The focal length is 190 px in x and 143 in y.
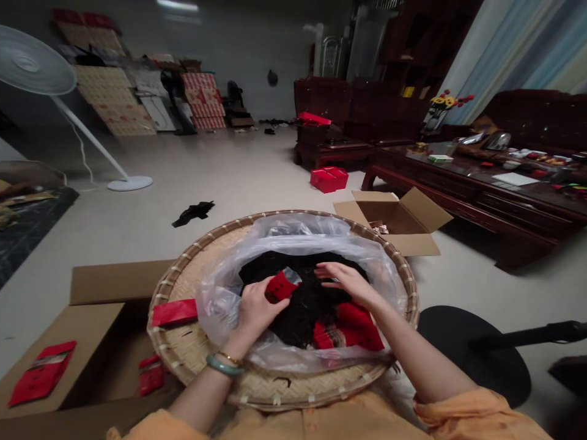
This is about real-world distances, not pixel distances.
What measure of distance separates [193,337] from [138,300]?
350 mm

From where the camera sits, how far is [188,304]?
50.2 centimetres

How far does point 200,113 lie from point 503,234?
18.530 ft

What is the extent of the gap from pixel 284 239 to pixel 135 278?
0.546m

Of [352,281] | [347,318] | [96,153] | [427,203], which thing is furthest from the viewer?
[96,153]

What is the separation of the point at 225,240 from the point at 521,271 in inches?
67.21

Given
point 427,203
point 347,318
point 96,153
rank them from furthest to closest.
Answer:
1. point 96,153
2. point 427,203
3. point 347,318

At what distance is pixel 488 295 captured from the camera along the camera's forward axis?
117.0cm

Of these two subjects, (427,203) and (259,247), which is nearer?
(259,247)

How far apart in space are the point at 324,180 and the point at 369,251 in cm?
137.7

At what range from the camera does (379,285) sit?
0.507 metres

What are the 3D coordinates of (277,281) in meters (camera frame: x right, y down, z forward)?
(-0.032, 0.174, 0.413)

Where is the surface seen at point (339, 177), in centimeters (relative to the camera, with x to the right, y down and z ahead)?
(44.2, -54.8, 179.0)

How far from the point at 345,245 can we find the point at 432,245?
0.661 metres

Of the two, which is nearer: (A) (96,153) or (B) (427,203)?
(B) (427,203)

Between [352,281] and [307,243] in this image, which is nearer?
[352,281]

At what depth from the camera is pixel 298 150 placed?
7.546 ft

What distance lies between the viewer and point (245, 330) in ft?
1.154

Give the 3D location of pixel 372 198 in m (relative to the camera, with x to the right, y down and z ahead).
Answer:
(0.544, -0.202, 1.266)

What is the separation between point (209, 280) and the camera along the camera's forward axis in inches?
17.39

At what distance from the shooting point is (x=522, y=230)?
954mm

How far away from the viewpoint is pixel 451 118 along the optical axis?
7.777ft

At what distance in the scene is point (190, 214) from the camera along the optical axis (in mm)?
1491
